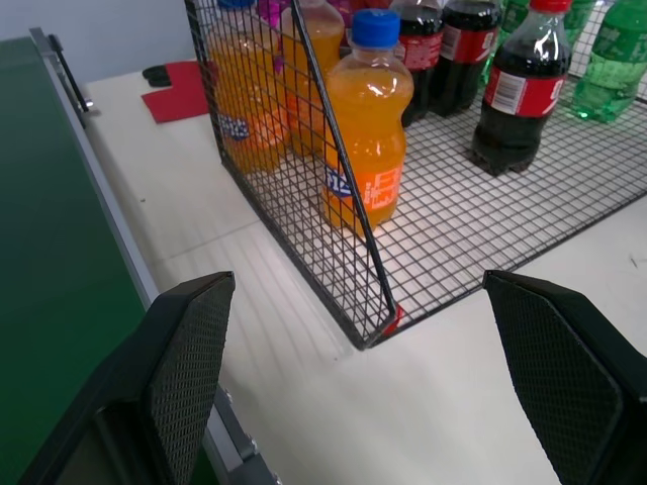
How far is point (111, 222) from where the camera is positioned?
240mm

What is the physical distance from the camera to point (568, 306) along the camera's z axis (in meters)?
0.074

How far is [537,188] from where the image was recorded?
0.373 m

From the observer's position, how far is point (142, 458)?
61 mm

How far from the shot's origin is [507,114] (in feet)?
1.119

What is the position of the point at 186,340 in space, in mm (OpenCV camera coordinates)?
(-25, 18, 73)

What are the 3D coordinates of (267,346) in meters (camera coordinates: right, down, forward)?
(-0.035, 0.066, 0.259)

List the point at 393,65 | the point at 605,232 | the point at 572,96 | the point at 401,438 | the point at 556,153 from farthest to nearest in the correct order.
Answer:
the point at 572,96
the point at 556,153
the point at 605,232
the point at 393,65
the point at 401,438

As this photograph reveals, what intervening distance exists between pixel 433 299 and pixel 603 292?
0.125m

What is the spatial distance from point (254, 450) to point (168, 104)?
445 mm

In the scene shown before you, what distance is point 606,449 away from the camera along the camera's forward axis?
0.061 m

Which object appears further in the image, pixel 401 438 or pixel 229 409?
pixel 401 438

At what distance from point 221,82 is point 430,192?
20.6 cm

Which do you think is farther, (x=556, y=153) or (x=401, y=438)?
(x=556, y=153)

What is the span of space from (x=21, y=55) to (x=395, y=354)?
0.508 metres

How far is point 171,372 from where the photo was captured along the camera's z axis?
0.066m

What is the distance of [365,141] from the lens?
0.885ft

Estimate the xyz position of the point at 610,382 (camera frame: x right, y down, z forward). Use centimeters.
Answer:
(4.4, 2.1, 6.0)

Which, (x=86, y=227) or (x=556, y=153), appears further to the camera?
(x=556, y=153)

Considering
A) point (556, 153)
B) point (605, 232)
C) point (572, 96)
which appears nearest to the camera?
point (605, 232)

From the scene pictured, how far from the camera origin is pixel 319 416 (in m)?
0.226

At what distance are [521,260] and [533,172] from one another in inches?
5.13

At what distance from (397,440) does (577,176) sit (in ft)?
1.047
